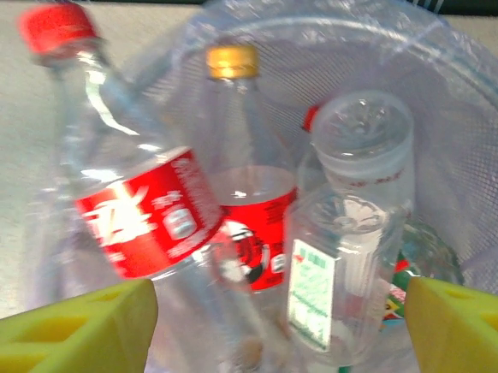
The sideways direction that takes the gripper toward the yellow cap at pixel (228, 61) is left.
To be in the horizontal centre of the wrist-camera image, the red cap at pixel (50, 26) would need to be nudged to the right.
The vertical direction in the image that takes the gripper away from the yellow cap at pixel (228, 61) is down.
